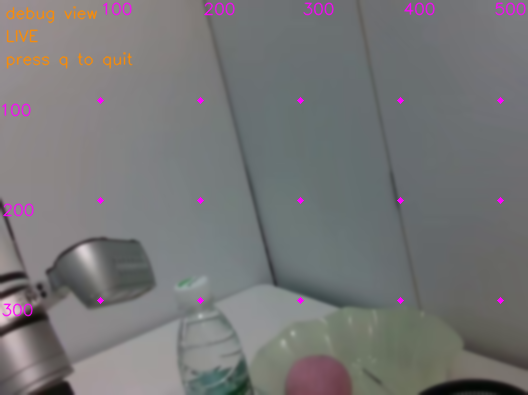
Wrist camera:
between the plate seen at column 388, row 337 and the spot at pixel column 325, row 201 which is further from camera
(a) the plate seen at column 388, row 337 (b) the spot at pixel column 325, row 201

b

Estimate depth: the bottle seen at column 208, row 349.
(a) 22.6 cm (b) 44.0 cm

b

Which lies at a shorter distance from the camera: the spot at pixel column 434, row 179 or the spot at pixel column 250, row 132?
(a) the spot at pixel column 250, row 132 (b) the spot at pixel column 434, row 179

b

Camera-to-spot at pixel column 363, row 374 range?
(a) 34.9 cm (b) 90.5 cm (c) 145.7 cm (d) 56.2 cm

d

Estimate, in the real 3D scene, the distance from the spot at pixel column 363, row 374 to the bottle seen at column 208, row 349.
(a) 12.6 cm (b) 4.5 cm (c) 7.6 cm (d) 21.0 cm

d

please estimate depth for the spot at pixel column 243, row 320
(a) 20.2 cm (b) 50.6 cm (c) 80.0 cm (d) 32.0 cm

c

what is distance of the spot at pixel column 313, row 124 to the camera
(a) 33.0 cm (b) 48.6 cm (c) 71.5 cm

c

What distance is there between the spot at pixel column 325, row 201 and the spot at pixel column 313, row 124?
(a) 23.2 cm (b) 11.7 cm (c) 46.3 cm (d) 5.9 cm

b

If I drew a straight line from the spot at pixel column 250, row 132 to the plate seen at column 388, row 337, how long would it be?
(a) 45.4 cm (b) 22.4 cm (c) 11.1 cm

a

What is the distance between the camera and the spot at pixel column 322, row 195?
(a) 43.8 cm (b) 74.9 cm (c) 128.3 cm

b

